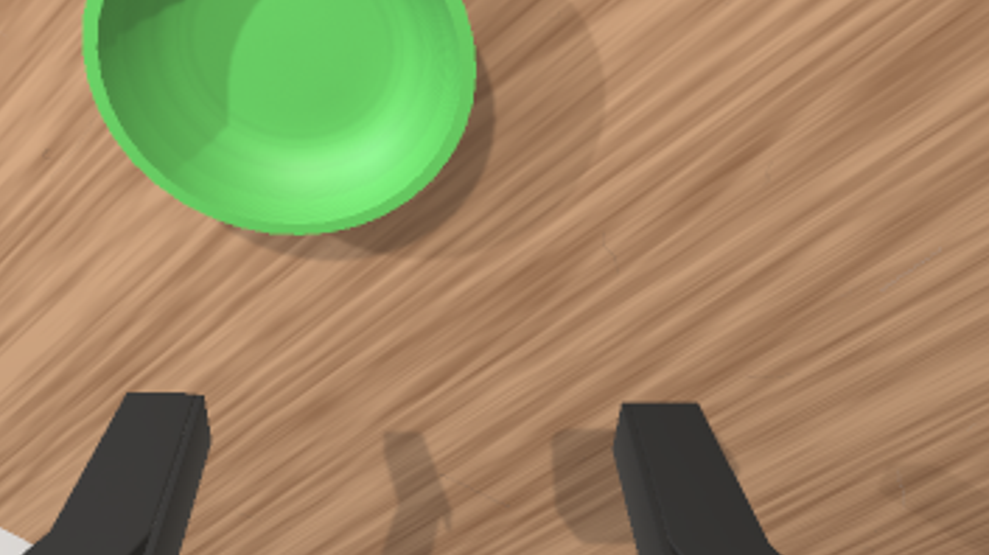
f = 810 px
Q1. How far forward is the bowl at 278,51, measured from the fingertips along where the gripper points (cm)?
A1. 8.9 cm

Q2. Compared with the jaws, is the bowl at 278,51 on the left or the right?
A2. left

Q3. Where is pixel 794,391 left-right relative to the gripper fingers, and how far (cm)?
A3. right by 11.1 cm

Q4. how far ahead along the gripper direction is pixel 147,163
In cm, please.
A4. 7.4 cm

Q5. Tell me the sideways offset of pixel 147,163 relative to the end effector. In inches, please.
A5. left by 2.3 in

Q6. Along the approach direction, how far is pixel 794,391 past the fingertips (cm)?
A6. 9.4 cm

